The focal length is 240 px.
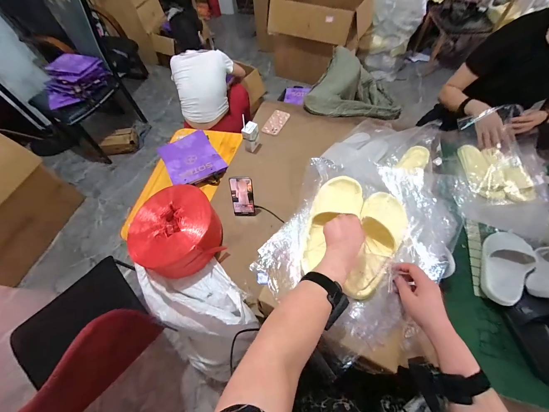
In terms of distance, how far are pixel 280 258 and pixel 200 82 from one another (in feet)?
4.760

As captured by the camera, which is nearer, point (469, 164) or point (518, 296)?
point (518, 296)

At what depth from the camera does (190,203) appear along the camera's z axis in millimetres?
780

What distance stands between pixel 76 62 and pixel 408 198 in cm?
222.9

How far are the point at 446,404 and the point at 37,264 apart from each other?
6.950 feet

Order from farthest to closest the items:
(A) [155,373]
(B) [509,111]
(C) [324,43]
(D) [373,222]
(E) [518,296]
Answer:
(C) [324,43] > (A) [155,373] > (B) [509,111] > (E) [518,296] > (D) [373,222]

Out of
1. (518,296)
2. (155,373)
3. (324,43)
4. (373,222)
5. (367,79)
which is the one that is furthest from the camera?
(324,43)

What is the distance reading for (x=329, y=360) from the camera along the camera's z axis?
439 millimetres

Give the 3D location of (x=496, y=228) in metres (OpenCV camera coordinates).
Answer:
(0.798, 0.081, 0.851)

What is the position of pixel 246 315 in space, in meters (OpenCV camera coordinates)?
(-0.066, 0.255, 0.551)

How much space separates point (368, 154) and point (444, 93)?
2.060ft

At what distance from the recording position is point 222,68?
62.30 inches

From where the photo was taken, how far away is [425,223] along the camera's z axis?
55.3cm

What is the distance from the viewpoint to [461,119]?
3.262 ft

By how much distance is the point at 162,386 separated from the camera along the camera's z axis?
129.4 centimetres

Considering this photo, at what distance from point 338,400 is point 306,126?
101.5cm

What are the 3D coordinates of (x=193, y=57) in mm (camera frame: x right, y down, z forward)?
(-512, -940, 1496)

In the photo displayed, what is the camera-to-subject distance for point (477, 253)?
804 mm

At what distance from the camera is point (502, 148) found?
923mm

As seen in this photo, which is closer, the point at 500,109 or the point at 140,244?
the point at 140,244

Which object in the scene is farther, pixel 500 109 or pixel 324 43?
pixel 324 43

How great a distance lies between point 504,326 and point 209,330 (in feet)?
2.786

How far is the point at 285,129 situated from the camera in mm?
1120
